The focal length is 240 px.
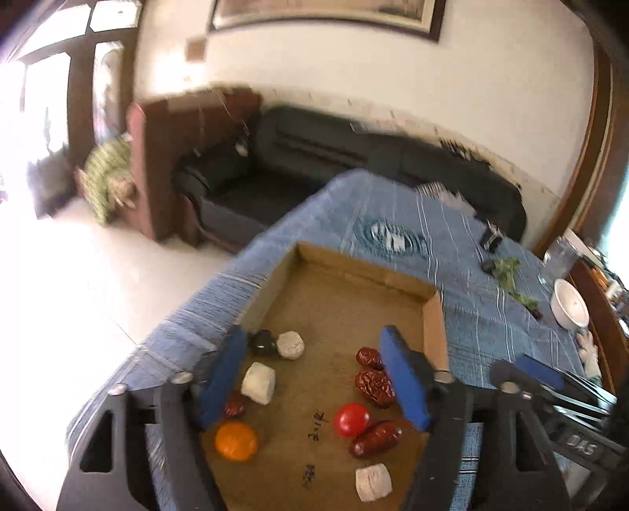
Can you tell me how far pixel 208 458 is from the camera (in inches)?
5.32

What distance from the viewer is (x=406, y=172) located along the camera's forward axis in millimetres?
1224

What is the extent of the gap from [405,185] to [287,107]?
934 mm

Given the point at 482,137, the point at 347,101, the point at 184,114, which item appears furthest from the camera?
the point at 347,101

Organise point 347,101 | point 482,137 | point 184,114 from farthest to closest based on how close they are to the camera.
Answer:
1. point 347,101
2. point 482,137
3. point 184,114

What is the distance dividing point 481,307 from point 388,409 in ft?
0.864

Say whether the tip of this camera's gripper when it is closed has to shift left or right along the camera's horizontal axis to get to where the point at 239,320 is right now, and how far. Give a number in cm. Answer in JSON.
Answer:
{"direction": "left", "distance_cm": 6.7}

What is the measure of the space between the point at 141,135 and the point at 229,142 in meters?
0.630

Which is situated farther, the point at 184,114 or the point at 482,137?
the point at 482,137

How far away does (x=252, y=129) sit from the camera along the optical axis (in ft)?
4.687

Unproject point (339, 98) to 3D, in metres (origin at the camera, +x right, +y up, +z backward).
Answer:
(0.176, 1.132, -1.361)

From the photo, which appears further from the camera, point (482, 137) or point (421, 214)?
point (482, 137)

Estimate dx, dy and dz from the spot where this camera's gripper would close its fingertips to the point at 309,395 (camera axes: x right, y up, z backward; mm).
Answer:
(-3, -86, -69)

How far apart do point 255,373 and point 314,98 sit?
5.803ft

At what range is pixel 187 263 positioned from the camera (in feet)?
4.311

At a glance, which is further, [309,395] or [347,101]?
[347,101]

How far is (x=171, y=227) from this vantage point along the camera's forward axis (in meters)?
1.400

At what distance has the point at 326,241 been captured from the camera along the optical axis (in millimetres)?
385

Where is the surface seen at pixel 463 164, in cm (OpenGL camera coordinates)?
(87.5, 58.7, -112.5)

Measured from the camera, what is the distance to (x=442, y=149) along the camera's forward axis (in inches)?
46.01

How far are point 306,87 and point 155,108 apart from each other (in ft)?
3.421

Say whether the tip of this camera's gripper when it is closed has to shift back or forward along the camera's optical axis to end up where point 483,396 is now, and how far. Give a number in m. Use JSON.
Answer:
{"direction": "back", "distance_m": 0.065}

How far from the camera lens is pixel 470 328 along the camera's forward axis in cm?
30.1

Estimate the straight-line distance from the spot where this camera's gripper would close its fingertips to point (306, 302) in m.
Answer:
0.156

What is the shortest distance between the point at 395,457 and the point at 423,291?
21.5 centimetres

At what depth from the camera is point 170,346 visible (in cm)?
20.0

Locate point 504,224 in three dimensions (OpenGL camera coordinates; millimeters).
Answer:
(1131, 237, -1090)
